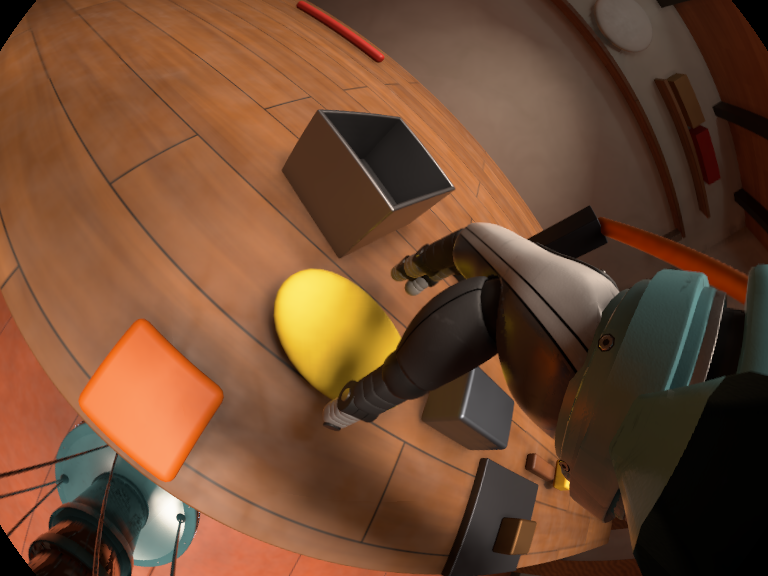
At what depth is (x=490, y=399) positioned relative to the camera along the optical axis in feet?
0.754

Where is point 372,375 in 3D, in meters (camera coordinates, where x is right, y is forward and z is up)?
(-0.005, 0.115, -0.038)

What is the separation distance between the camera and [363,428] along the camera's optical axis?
196 mm

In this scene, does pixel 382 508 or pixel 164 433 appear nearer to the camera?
pixel 164 433

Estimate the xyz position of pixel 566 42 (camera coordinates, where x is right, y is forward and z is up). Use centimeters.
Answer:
(147.8, 118.6, 198.9)

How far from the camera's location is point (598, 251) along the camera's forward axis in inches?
90.96

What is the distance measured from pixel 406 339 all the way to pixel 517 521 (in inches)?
12.57

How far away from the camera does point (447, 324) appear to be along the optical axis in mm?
85

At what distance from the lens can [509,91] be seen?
5.658 feet

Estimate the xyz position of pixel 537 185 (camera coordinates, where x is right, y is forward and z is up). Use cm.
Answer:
(147.6, 220.1, 98.5)

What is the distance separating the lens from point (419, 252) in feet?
0.572

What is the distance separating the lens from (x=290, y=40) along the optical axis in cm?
36.2

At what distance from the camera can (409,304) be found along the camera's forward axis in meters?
0.282

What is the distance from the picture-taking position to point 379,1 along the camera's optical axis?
145.5 cm

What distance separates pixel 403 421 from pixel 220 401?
163mm

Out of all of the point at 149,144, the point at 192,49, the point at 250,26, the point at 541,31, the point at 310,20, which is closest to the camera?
the point at 149,144

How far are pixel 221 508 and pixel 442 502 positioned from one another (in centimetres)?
20.3

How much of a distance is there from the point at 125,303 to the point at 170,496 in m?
0.719

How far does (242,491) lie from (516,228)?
75.0 centimetres

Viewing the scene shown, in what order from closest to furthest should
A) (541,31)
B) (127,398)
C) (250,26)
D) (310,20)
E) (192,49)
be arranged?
(127,398) → (192,49) → (250,26) → (310,20) → (541,31)

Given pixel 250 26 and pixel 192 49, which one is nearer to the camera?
pixel 192 49

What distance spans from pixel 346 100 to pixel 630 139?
2707 mm

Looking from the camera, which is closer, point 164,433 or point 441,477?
point 164,433
